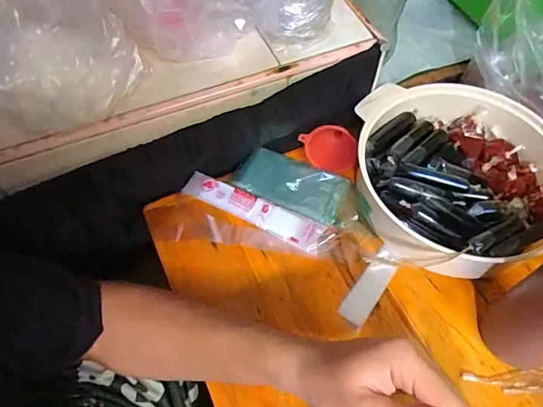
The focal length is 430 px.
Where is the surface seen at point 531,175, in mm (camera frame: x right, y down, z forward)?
(314, -34, 508)

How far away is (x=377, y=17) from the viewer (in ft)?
1.85

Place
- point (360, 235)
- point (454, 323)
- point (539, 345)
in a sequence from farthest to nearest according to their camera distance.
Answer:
point (360, 235)
point (454, 323)
point (539, 345)

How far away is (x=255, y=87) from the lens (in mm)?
443

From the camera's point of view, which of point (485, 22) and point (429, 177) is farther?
point (485, 22)

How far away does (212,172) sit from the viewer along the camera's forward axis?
530 mm

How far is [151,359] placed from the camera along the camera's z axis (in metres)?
0.37

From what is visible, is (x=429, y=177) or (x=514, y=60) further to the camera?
(x=514, y=60)

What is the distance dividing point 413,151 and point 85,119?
343 mm

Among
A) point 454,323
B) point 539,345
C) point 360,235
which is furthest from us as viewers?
point 360,235

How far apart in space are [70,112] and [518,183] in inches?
19.08

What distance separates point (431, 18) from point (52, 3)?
52.0 cm

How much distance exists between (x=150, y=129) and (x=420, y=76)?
374 mm

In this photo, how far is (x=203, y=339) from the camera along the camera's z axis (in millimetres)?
354

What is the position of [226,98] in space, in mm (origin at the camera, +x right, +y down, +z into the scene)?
(-45, -106, 437)

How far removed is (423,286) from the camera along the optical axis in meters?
0.46

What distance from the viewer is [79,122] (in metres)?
0.39

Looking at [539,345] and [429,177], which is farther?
[429,177]

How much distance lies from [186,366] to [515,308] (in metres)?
0.29

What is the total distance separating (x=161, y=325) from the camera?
37.0cm

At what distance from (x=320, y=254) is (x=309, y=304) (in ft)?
0.20

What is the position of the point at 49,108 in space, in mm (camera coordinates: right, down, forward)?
(-189, -81, 372)

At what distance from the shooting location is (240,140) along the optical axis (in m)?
0.49
